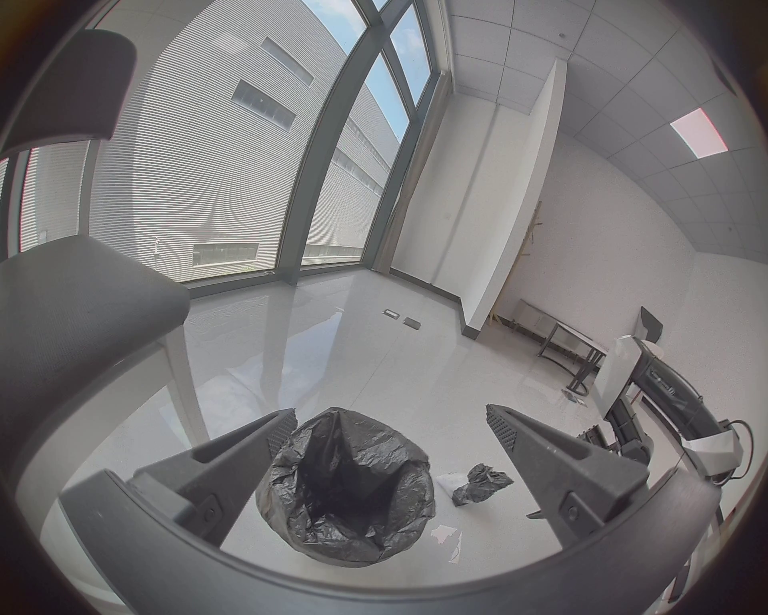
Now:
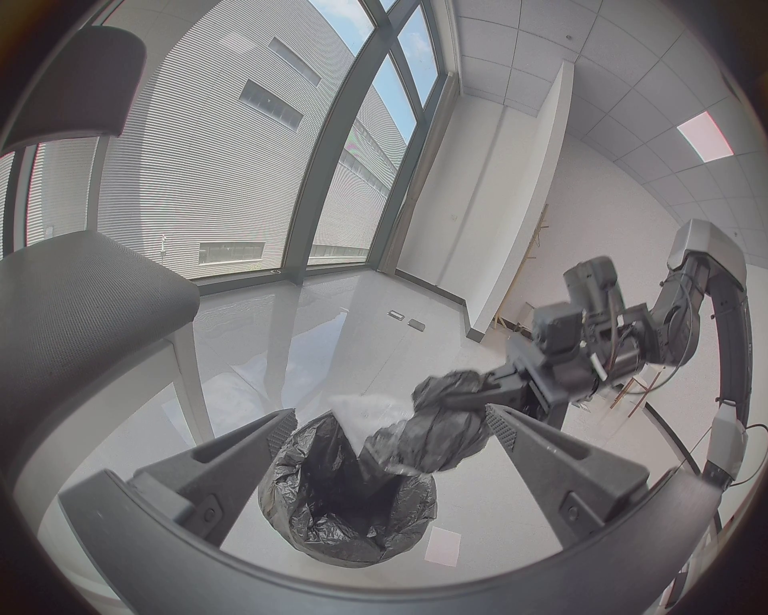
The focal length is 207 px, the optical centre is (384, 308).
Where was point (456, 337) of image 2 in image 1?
[452, 335]
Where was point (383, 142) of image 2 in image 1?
[376, 141]
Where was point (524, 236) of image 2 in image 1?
[518, 233]
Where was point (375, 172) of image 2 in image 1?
[368, 171]
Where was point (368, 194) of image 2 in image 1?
[361, 193]
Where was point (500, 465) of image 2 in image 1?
[499, 465]
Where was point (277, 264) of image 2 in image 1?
[271, 265]
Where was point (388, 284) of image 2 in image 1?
[383, 283]
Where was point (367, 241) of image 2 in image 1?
[361, 240]
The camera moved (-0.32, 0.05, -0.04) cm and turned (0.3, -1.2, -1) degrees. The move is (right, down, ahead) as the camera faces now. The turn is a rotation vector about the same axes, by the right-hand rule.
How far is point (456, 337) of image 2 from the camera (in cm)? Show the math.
Match in image 1: (452, 335)
Lens distortion: small
Without the rotation = (452, 335) rotated by (-0.3, 1.2, 1) degrees = (456, 338)
Shift in y = 338 - 337 = 1 px, too small to triangulate
Depth by eye ≈ 156.5 cm
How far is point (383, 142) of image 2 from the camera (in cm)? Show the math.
Match in image 1: (376, 141)
Lens distortion: too large to triangulate
Depth by eye ≈ 169.8 cm
